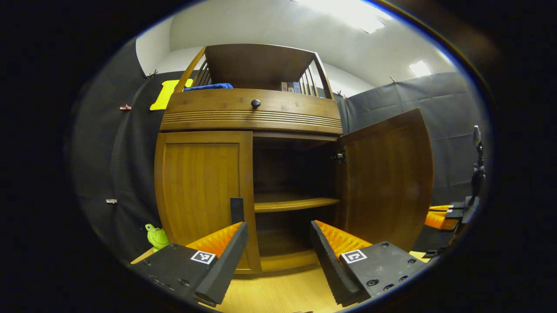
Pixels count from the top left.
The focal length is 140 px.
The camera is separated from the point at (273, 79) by 76 cm.
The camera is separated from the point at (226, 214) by 31 cm.
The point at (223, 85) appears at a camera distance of 39 cm.
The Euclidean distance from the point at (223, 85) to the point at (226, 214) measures 46 cm.
